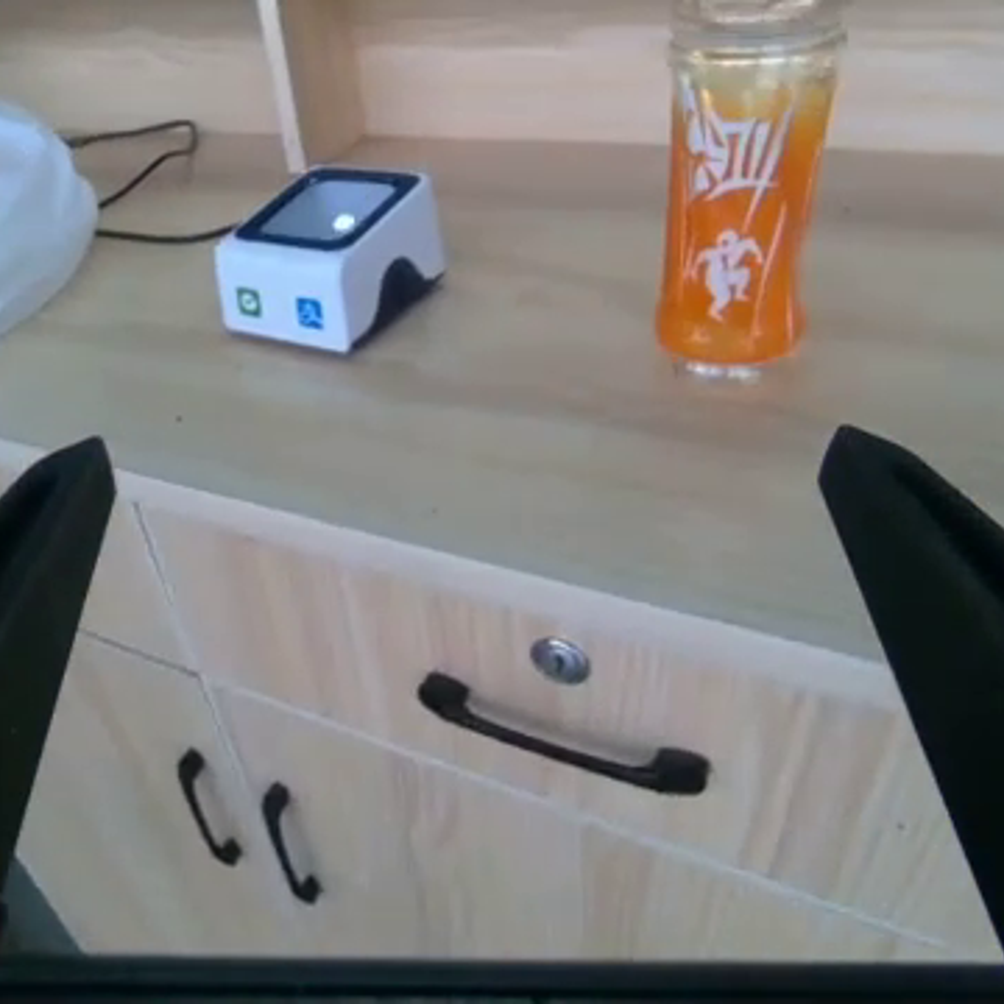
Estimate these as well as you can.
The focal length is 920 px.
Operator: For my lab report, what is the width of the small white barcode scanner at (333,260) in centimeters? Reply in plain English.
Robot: The small white barcode scanner at (333,260): about 13.3 cm.
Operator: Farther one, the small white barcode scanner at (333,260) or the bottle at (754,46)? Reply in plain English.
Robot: Probably the small white barcode scanner.
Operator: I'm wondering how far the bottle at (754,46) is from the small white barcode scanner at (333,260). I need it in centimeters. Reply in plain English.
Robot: 21.9 cm or so.
